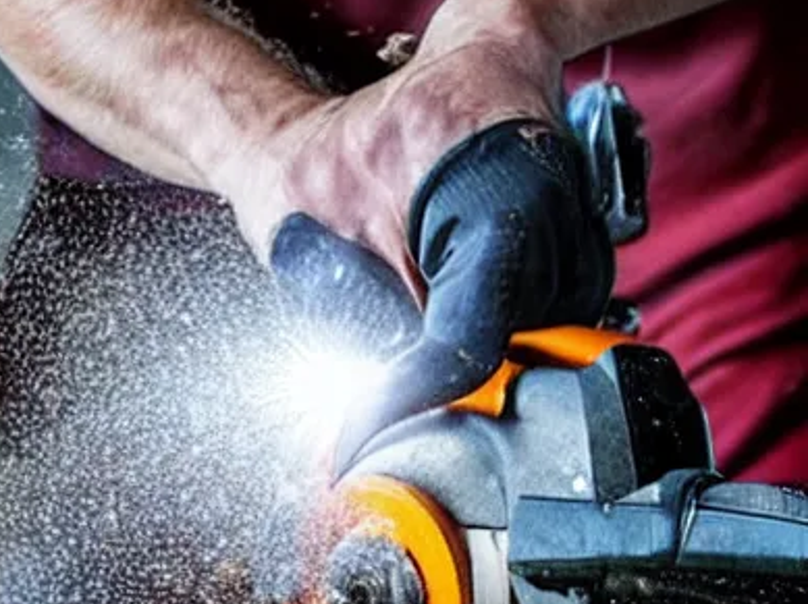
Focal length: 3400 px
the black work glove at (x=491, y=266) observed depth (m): 1.66
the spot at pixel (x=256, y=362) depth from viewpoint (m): 1.88
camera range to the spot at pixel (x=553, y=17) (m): 1.77
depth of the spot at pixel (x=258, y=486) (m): 1.90
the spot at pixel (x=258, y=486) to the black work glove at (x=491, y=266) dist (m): 0.29
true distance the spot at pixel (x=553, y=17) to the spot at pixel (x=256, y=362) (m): 0.26
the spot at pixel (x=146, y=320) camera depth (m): 1.95
